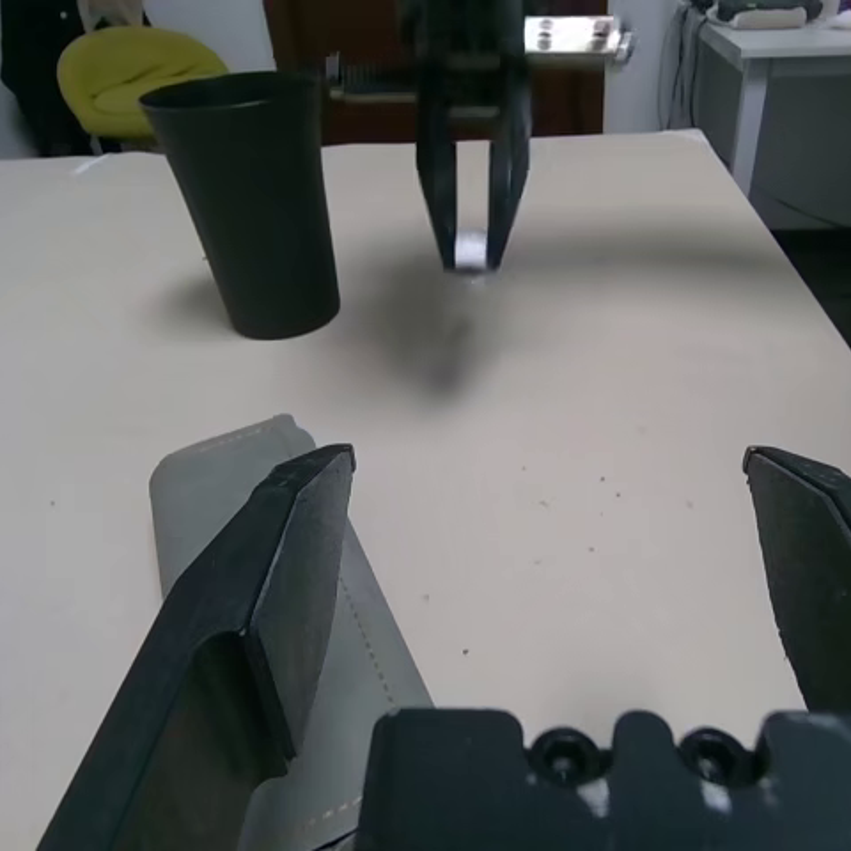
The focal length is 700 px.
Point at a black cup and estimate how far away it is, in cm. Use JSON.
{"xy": [238, 133], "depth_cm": 32.7}
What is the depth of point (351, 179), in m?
0.593
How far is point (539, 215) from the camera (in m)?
0.500
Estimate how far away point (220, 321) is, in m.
0.390
